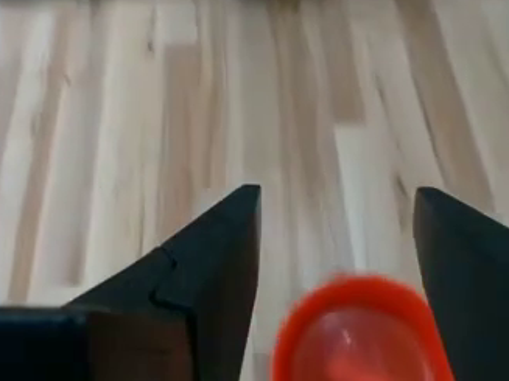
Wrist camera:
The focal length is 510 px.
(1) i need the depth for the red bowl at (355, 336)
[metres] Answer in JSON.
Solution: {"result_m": 0.344}
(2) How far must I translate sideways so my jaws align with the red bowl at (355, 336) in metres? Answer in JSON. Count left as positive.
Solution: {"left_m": -0.027}
